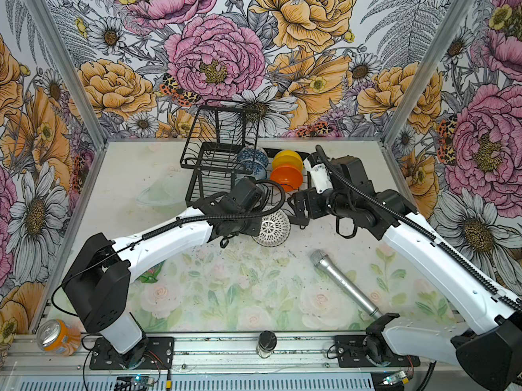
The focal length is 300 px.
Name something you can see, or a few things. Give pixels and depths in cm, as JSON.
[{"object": "yellow bowl", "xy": [285, 156], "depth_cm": 105.1}, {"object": "silver microphone", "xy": [321, 259], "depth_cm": 87.2}]
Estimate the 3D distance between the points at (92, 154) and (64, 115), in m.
0.241
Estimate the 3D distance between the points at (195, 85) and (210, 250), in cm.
57.3
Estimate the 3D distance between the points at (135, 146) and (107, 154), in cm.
11.3
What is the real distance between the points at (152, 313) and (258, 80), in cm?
81.2
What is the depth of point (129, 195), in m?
1.065
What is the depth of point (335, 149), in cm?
122.8
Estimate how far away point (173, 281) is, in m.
0.875
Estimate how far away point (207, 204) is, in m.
0.611
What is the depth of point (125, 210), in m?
1.021
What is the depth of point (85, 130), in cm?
116.8
